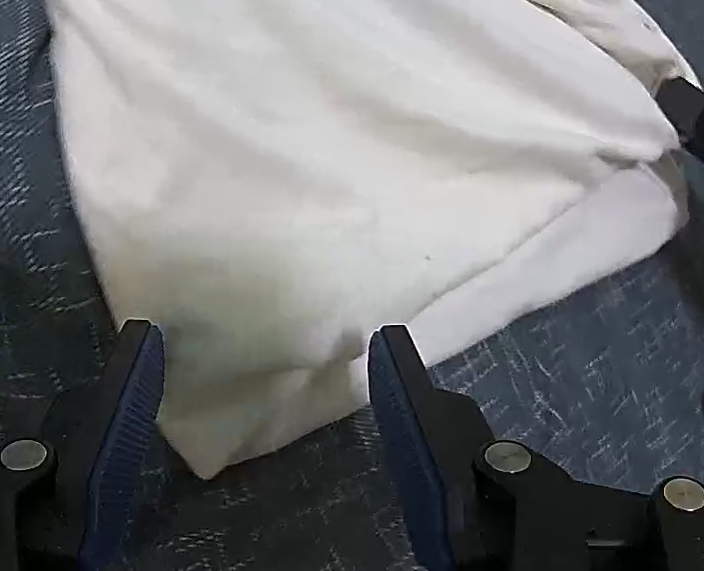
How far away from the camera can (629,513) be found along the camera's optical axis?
0.252ft

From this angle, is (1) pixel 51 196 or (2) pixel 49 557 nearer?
(2) pixel 49 557

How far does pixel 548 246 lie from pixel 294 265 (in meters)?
0.090

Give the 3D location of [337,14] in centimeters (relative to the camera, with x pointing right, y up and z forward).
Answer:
(-0.3, 7.2, 15.6)

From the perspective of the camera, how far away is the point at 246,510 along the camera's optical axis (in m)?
0.144

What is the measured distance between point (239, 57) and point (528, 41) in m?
0.095

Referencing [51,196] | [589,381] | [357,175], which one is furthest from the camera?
[589,381]

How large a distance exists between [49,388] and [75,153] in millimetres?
53

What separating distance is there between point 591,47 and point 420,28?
72mm

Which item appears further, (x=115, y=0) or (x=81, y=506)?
(x=115, y=0)

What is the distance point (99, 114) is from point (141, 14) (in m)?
0.027

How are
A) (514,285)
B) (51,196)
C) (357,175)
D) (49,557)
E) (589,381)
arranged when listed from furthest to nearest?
(589,381), (514,285), (357,175), (51,196), (49,557)

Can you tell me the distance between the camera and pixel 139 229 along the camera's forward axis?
0.130m

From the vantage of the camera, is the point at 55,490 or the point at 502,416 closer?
the point at 55,490

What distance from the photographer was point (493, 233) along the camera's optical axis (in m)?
0.178

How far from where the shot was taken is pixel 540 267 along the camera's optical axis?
190 mm

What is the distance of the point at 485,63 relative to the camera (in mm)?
177

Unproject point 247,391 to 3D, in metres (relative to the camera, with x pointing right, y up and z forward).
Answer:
(-0.024, -0.025, 0.142)

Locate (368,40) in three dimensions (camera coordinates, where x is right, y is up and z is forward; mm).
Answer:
(5, 66, 160)

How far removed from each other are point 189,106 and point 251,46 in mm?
24

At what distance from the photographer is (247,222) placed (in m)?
0.141

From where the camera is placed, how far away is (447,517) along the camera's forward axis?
0.250ft

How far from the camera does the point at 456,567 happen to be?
0.234 feet
